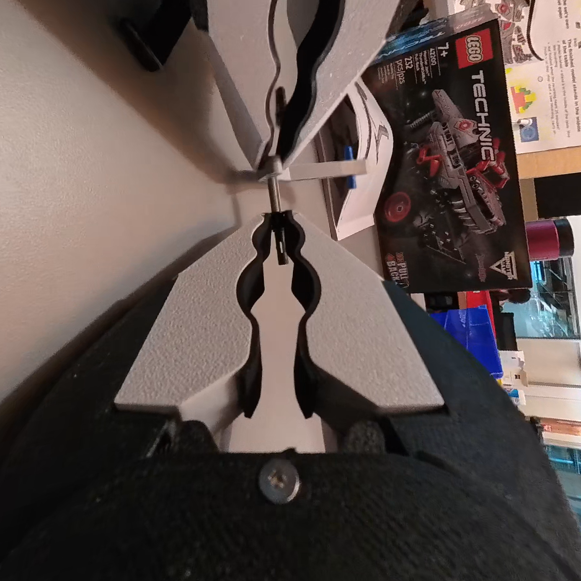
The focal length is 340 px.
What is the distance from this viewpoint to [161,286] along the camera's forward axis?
0.090m

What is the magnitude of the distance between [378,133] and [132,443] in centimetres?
28.9

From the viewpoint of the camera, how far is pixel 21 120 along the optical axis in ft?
0.246

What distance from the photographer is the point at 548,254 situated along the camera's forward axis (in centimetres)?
49.5

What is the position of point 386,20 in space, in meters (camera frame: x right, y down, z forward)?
(0.031, -0.087, 0.098)

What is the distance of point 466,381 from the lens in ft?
0.239

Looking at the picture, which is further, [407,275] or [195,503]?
[407,275]

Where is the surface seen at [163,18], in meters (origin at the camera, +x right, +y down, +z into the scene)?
(-0.045, -0.097, 0.105)

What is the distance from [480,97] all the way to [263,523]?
0.397m

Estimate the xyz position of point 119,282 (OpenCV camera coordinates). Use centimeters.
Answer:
(-5.1, -0.3, 9.9)

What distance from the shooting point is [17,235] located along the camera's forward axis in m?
0.075

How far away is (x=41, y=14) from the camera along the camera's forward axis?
0.254 ft

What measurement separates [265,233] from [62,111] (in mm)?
71

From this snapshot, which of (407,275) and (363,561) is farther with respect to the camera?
(407,275)

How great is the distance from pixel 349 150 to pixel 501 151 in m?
0.186

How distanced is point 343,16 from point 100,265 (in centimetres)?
10.4

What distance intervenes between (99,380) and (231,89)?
9.5 centimetres

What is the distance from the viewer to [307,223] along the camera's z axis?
0.119m

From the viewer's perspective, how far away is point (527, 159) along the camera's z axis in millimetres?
434

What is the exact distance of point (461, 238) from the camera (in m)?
0.357
